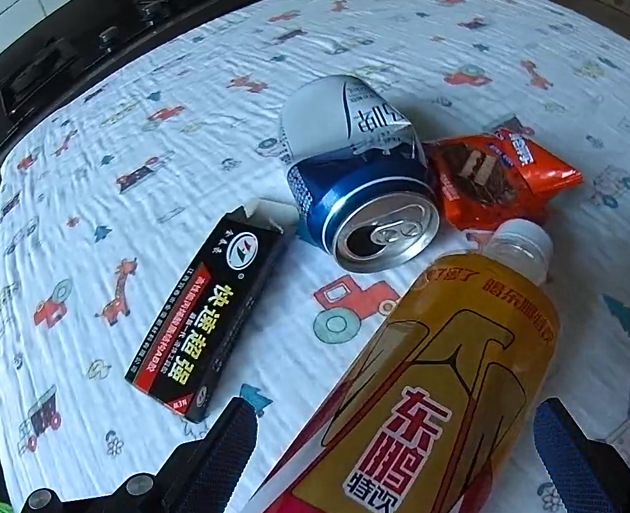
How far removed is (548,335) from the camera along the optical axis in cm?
12.1

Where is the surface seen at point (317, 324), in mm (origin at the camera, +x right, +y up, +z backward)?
(1, -34, -200)

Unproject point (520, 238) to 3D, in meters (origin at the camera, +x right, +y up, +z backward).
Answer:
(0.086, 0.009, -0.152)

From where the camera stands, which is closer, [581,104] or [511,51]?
[581,104]

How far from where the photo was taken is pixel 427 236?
19.0 cm

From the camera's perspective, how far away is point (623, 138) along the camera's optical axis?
23.9 centimetres

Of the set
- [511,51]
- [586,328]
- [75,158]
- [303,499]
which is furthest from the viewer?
[75,158]

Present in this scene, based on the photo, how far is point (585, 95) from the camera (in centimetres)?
27.7

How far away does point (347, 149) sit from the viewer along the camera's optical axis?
0.641 ft

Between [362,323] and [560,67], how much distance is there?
330 millimetres

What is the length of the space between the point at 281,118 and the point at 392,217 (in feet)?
0.318

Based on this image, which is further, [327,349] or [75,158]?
[75,158]

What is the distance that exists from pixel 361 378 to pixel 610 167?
0.807 ft

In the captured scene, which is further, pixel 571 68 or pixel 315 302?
pixel 571 68

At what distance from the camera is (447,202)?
0.176 m

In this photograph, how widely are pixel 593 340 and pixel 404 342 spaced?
120mm

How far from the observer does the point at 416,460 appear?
0.098m

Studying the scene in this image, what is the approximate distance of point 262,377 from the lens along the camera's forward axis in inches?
7.47

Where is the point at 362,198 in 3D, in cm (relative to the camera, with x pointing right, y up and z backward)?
(2.0, 2.5, -16.8)

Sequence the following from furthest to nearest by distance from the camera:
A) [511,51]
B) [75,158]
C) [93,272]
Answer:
[75,158]
[511,51]
[93,272]

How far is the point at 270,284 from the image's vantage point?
0.720ft

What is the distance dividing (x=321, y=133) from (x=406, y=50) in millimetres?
212

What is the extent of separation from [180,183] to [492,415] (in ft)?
0.866
